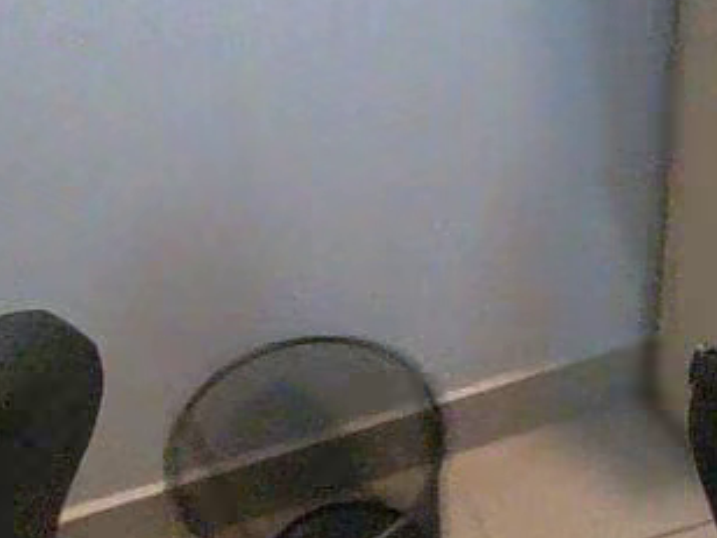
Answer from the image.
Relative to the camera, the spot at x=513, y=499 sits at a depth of 95.7 centimetres.
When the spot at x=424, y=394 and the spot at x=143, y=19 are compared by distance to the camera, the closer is the spot at x=143, y=19.
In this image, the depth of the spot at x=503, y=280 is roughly 91.8 centimetres.
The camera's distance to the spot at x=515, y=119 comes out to 82.6 centimetres.
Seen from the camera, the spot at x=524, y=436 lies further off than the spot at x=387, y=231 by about 15.9 centimetres.
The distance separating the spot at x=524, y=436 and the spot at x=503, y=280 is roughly 19.3 centimetres.
